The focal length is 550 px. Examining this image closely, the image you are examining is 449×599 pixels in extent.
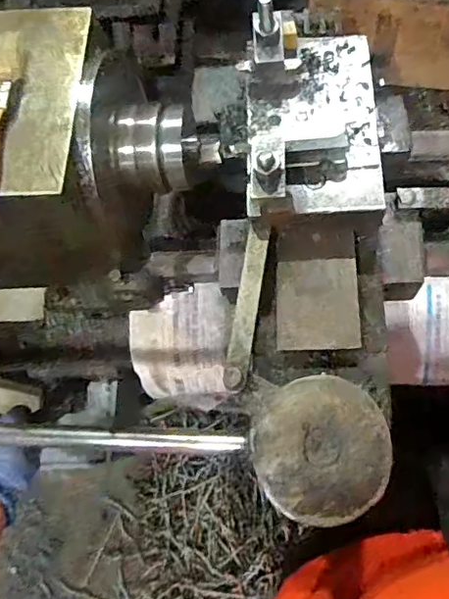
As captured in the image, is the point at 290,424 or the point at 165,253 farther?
the point at 165,253

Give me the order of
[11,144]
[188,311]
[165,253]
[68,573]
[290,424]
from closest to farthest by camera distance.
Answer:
1. [11,144]
2. [290,424]
3. [165,253]
4. [188,311]
5. [68,573]

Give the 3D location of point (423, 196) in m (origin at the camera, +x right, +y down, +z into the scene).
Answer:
(0.178, -0.093, 0.465)

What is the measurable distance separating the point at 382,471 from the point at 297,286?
0.152 meters

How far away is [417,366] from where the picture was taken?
573 millimetres

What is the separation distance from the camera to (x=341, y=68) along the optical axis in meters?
0.461

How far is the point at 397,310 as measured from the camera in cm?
57.0

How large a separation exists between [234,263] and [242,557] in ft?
2.901

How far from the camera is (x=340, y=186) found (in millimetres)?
433

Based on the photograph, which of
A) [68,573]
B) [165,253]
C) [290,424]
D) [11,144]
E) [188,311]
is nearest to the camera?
[11,144]

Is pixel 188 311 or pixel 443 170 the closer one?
pixel 443 170

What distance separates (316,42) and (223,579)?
3.507 ft

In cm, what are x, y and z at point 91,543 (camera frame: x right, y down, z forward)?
(-26.7, 49.6, 129.8)

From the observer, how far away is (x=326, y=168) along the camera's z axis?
0.434 metres

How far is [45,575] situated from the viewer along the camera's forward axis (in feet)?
4.128

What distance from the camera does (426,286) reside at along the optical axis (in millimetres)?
562

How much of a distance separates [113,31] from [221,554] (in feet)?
3.284

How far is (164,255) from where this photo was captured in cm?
51.6

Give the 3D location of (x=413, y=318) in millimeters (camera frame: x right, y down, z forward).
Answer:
(200, 17, 566)

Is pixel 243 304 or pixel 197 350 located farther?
pixel 197 350

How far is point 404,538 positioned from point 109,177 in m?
0.416

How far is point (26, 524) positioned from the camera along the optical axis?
1253 millimetres

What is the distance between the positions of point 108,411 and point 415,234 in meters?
0.411
